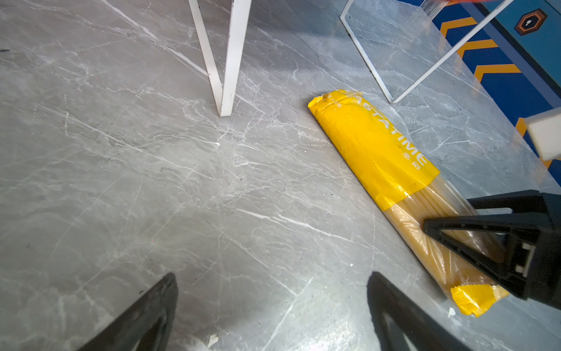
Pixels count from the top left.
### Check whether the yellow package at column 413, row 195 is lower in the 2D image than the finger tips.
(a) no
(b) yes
a

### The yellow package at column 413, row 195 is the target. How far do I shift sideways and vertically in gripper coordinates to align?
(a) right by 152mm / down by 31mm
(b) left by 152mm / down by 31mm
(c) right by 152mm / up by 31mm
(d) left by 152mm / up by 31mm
a

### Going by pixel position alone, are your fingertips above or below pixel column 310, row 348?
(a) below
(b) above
b

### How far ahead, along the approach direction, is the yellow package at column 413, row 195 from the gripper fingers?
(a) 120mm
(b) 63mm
a

